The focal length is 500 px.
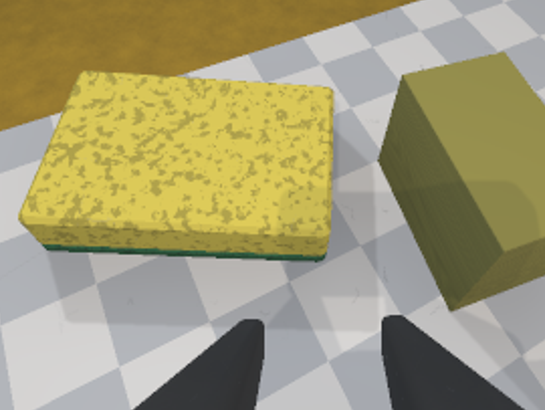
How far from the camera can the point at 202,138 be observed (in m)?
0.211

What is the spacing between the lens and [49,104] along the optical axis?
132.6 centimetres

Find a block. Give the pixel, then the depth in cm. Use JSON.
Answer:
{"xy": [487, 178], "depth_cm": 16.0}

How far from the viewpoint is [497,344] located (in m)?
0.198

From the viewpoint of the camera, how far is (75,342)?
207 mm

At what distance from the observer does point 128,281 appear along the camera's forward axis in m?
0.216

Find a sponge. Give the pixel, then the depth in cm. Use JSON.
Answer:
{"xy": [186, 170], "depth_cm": 20.4}

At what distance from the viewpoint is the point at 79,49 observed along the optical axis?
1.410 m
